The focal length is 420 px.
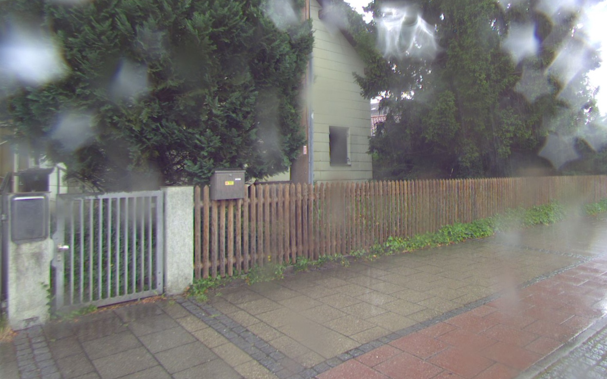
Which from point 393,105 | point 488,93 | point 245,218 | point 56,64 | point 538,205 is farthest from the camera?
point 393,105

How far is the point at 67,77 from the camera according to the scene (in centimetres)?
421

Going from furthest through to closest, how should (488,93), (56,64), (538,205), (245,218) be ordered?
1. (538,205)
2. (488,93)
3. (245,218)
4. (56,64)

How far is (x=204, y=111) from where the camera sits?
4610mm

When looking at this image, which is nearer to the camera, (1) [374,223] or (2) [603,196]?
(1) [374,223]

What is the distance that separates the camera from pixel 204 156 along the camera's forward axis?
5308mm

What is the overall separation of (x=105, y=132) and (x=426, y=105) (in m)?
6.72

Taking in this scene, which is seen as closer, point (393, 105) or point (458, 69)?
point (458, 69)

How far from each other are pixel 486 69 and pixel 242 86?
5921 millimetres

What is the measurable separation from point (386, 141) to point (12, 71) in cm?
893

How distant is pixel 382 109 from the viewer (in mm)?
12363

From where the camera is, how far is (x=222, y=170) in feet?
15.5

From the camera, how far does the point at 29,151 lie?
5742 millimetres

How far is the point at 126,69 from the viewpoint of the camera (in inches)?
165

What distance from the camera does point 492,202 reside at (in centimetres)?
882

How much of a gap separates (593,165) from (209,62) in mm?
12634

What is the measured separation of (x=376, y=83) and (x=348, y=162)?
3146 mm

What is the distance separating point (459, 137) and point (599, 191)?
6.20 meters

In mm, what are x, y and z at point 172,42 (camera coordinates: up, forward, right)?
(1454, 4364, -1338)

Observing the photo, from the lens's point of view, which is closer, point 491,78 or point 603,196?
point 491,78

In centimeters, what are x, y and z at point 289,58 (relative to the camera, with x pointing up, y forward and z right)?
(154, 510, -17)

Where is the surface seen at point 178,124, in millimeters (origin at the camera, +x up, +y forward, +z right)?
(706, 4856, -1398)

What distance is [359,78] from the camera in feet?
34.9
